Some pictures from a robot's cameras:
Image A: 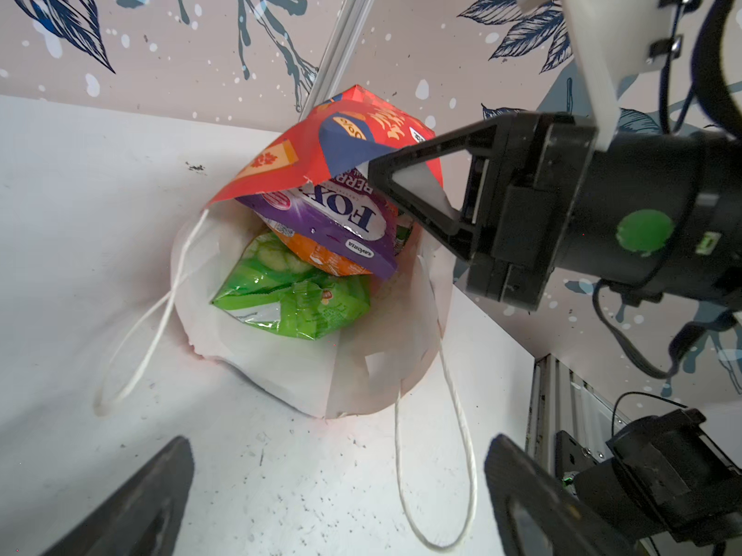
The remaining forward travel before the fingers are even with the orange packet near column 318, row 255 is 18.1 centimeters.
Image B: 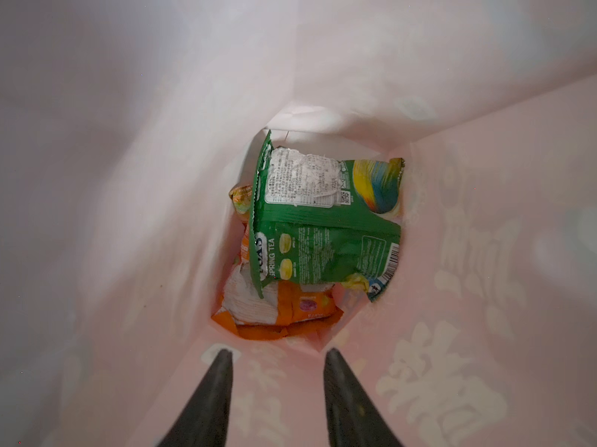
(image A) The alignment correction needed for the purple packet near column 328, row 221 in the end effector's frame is 0.4 centimeters left and 1.4 centimeters up.
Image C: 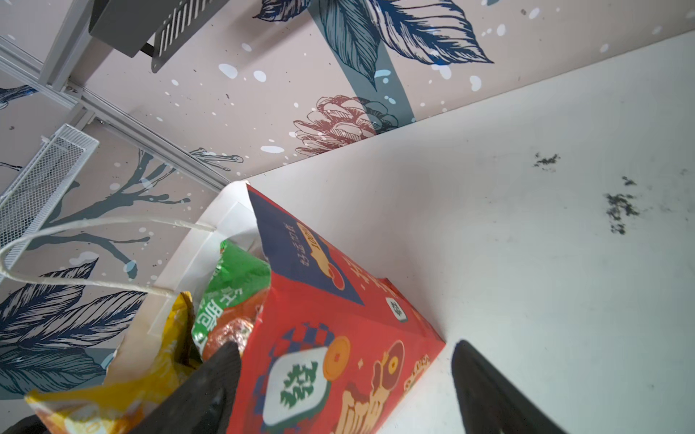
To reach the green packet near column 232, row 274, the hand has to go left.
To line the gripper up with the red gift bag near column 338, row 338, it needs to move 0.3 centimeters left.
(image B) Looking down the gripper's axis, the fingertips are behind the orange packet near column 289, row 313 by 11.2 centimeters.
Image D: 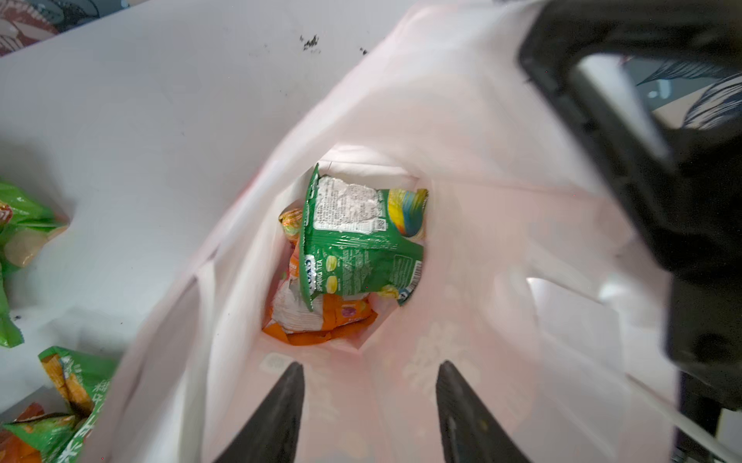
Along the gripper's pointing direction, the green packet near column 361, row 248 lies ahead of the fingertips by 18.4 centimeters.
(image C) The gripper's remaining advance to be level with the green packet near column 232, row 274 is 9.6 centimeters.
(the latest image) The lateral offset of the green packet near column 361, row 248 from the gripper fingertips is 0.5 centimeters left.
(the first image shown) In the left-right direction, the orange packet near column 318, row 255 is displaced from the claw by 1.4 centimeters left.
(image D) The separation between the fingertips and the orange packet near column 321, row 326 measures 21.6 centimeters.
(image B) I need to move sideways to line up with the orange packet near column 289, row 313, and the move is 1.3 centimeters right.
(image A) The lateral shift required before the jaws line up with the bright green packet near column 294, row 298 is 3.9 centimeters left.
